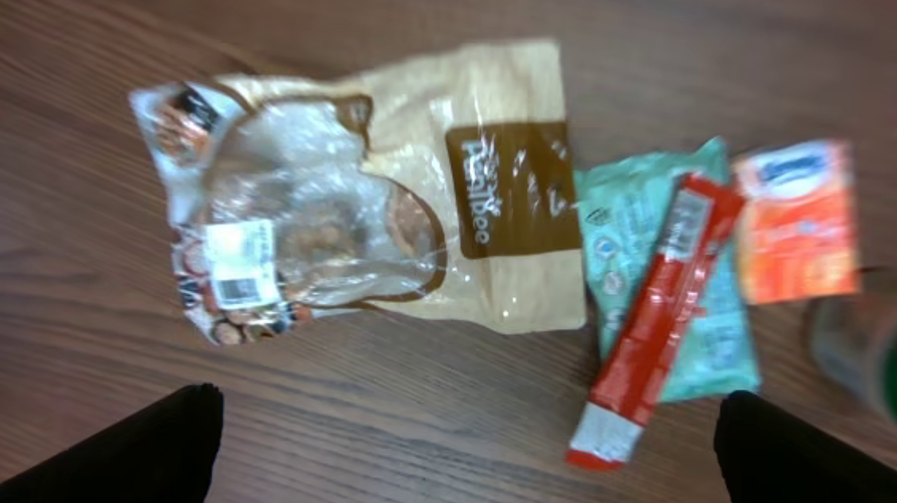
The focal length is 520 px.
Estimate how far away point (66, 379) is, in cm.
33.8
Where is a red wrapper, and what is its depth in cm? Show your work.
Position in the image: (708, 202)
Opposite edges: (595, 468), (715, 185)
Size in the image = sqrt((715 - 595)^2 + (468 - 185)^2) = 307 px
True size: about 15.3 cm
Depth = focal length * true size / size in the image = 520 * 15.3 / 307 = 25.9 cm
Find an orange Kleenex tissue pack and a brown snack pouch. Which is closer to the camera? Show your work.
Orange Kleenex tissue pack: pixel (797, 228), depth: about 24.8 cm
Brown snack pouch: pixel (372, 193), depth: about 27.6 cm
Depths: 24.8 < 27.6
Closer: orange Kleenex tissue pack
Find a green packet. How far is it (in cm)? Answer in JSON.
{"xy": [626, 188], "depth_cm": 26.4}
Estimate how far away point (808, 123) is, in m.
0.27
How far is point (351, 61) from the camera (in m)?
0.29
